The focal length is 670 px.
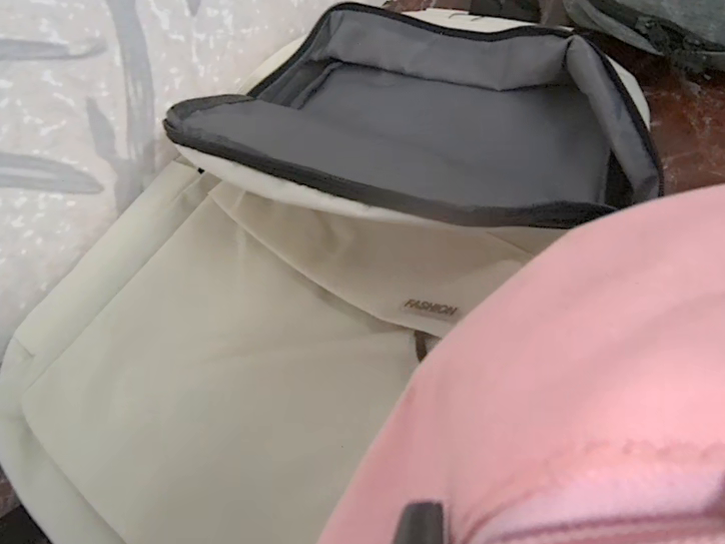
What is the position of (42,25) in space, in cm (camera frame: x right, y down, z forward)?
(-19.6, -14.6, 43.4)

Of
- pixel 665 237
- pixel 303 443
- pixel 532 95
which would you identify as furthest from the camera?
pixel 532 95

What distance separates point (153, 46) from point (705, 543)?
1.602 ft

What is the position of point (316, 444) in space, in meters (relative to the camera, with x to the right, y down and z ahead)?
(-0.020, 0.078, 0.364)

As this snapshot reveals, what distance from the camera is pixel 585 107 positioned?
1.329 ft

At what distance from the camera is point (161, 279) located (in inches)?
18.17

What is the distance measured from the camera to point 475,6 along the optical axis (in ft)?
1.605

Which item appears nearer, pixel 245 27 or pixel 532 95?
pixel 532 95

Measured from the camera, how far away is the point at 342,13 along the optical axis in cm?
51.2

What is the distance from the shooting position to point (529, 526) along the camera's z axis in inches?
3.08

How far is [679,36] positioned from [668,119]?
0.052 metres

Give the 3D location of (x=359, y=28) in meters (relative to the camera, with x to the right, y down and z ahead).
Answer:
(-0.001, -0.176, 0.503)

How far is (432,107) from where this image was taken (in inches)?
18.08

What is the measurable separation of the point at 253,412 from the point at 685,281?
31.8 cm

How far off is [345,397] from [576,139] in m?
0.196

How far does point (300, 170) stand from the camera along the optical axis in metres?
0.361

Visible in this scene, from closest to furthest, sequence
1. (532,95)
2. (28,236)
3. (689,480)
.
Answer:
(689,480) < (532,95) < (28,236)

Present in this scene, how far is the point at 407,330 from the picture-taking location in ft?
1.222

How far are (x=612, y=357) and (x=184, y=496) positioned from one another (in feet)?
1.073

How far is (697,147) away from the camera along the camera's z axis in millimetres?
397

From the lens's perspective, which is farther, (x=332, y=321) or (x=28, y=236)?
(x=28, y=236)

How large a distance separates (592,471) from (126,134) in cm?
48.3
